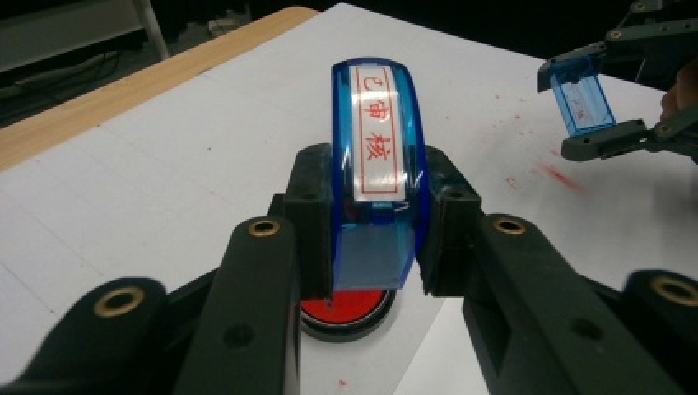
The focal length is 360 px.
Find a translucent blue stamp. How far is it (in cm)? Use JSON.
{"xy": [379, 157], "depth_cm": 9.2}
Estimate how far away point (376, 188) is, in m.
0.090
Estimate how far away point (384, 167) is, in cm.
9.1
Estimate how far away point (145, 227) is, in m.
0.252
